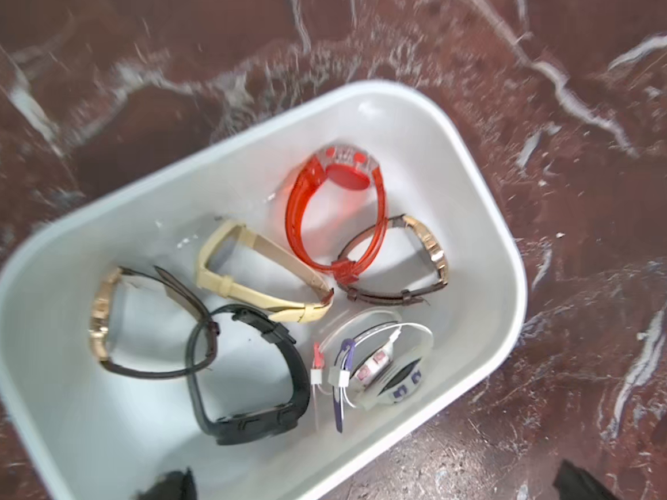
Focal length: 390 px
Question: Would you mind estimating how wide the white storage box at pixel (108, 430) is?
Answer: 6.4 inches.

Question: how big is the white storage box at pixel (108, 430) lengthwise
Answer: 9.6 inches.

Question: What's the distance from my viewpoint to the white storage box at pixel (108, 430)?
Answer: 8.0 inches.

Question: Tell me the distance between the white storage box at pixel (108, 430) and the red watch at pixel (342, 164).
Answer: 7.3 inches.

